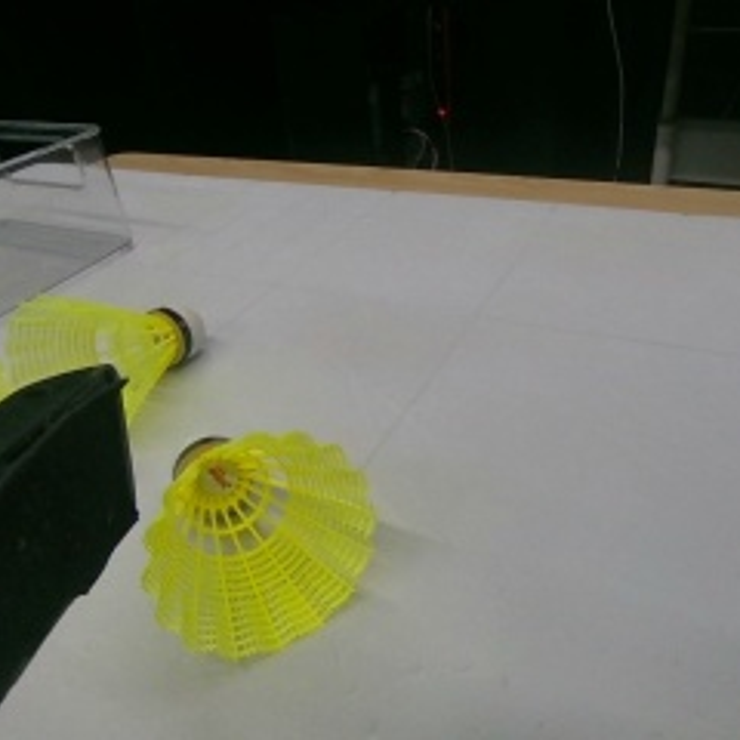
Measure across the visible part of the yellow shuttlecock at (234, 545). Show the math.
Actual size ≈ 6.2 cm
Edge pixels: (146, 545), (371, 545)
Size in pixels = 371 - 146 = 225 px
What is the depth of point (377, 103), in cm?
163.2
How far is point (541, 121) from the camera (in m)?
1.620
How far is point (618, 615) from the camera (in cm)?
18.6
